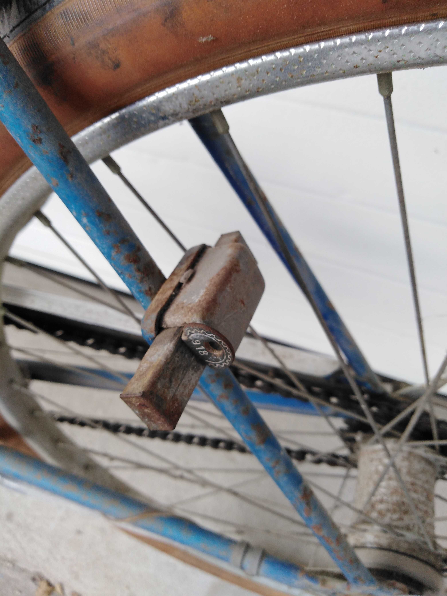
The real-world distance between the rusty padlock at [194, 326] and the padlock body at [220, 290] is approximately 0.9in.
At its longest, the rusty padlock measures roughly 3.8in.
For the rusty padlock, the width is 1.7in.
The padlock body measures 1.3in across.
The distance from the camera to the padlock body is 10.9in.
